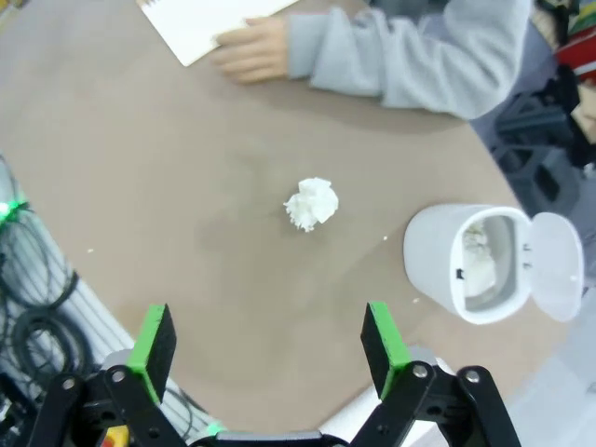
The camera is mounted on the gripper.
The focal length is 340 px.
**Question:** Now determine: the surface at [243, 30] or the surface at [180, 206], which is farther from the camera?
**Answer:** the surface at [180, 206]

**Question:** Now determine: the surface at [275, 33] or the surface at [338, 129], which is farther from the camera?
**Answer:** the surface at [338, 129]

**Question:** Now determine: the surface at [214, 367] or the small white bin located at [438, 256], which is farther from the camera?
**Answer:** the surface at [214, 367]

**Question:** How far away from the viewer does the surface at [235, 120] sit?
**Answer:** around 42.9 cm

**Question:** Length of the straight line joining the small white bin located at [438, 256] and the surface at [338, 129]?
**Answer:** around 21.2 cm

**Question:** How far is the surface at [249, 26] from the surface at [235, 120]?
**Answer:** around 12.8 cm

